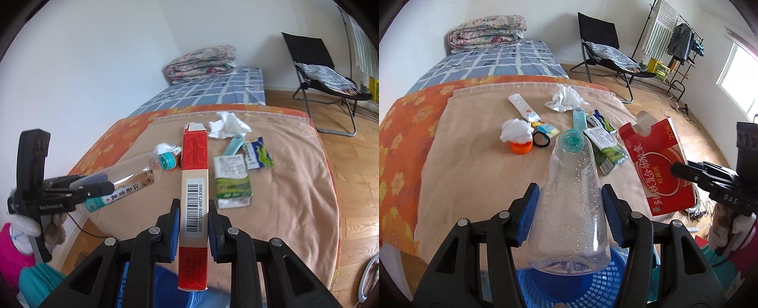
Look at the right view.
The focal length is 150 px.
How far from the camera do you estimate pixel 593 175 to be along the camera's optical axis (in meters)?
0.12

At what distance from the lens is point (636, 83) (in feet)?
6.30

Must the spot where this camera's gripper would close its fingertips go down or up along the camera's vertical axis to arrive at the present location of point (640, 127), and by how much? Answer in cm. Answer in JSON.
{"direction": "up", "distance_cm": 6.6}

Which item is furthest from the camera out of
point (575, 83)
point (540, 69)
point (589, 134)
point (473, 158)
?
point (540, 69)

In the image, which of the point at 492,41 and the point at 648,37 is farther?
the point at 648,37

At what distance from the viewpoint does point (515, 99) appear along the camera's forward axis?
38.1cm

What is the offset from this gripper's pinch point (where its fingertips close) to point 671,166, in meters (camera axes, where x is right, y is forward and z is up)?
(0.134, 0.026, 0.012)

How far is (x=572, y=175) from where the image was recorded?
113 millimetres

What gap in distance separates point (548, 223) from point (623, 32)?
7.356ft

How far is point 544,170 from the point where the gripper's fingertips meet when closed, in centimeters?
15.9

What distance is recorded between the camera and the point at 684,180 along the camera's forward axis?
147 mm

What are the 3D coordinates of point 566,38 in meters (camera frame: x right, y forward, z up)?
(-0.032, 1.443, 1.393)

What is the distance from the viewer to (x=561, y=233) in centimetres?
6.8

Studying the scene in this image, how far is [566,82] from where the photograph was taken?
606 millimetres

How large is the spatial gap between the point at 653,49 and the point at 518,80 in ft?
6.33

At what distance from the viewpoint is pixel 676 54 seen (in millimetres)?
1405

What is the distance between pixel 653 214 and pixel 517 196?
0.758 ft

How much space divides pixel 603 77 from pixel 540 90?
1563 millimetres

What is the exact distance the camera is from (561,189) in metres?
0.10

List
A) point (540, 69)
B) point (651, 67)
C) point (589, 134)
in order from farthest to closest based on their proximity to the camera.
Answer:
point (651, 67) > point (540, 69) > point (589, 134)

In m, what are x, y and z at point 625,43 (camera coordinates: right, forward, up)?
(0.782, 1.534, 1.497)

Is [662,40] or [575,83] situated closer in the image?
[575,83]

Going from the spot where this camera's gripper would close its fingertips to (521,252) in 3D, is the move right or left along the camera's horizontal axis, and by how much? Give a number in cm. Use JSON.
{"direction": "left", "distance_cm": 7.6}

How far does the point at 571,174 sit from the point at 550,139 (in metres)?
0.23

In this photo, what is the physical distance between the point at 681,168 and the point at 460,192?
35.0 centimetres

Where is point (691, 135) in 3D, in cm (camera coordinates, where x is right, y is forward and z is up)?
(161.9, 142.7, 18.6)
